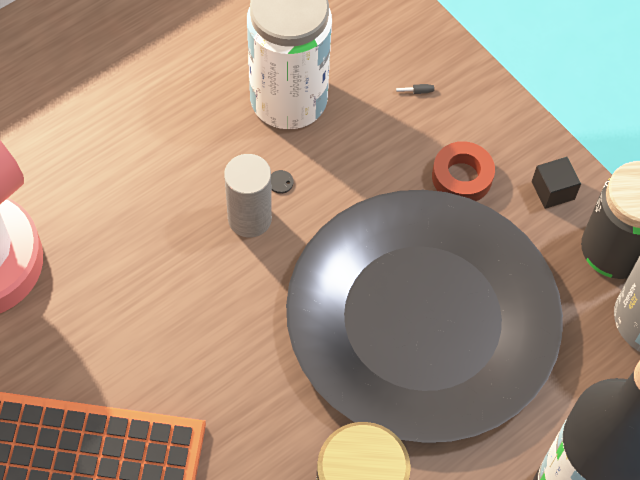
**Camera distance of pixel (355,467)?
a) 2160 millimeters b) 1035 millimeters**
b

**Kindly provide the distance between the jar @ (289,60) and the cylinder @ (248,195).
a) 277 millimeters b) 131 millimeters**
b

**Let me know the depth of the cylinder @ (248,195).
a) 1178 millimeters b) 2591 millimeters**
a

**Tell me how far into the scene the cube @ (556,182) sits, measured from the camera.
a) 1250 millimeters b) 5504 millimeters c) 2623 millimeters**
a

**The cube @ (556,182) and the plate @ (424,315): distance?
a) 183 millimeters b) 289 millimeters c) 116 millimeters**
a

**camera to the jar @ (289,60) distance pls
a) 810 millimeters b) 1198 millimeters c) 548 millimeters**
b

**Find the real distance, not the image one, between pixel (367,332) and pixel (625,372).
a) 110 millimeters b) 238 millimeters**
b

**depth from camera for pixel (252,459)
a) 1150 millimeters b) 259 millimeters c) 546 millimeters d) 2424 millimeters**
a

